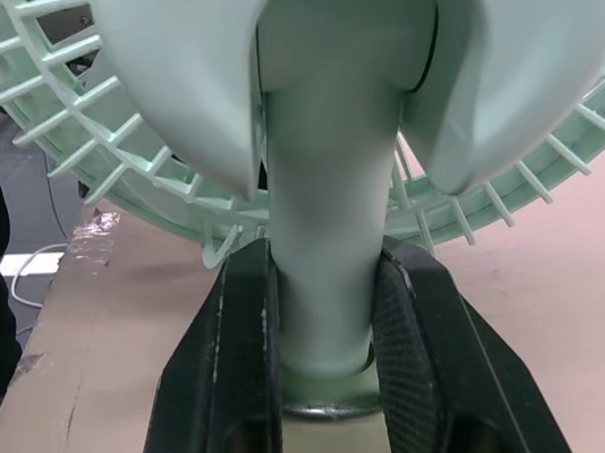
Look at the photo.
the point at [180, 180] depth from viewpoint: 4 inches
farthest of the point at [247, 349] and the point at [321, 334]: The point at [321, 334]
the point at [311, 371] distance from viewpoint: 4 inches
